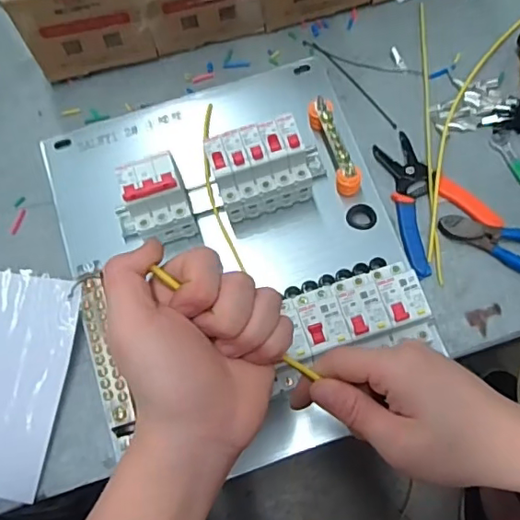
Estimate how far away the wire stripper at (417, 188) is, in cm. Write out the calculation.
Edge pixels: (373, 147), (501, 226)
Physical size ~ 15.6 cm
Apparent size = sqrt((501 - 373)**2 + (226 - 147)**2) = 150 px
Focal length ~ 540 px
Depth = focal length * physical size / apparent size = 540 * 15.6 / 150 = 56.2 cm
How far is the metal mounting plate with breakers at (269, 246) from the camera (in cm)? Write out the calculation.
Edge pixels: (166, 101), (320, 446)
Physical size ~ 36.5 cm
Apparent size = sqrt((320 - 166)**2 + (446 - 101)**2) = 378 px
Depth = focal length * physical size / apparent size = 540 * 36.5 / 378 = 52.1 cm
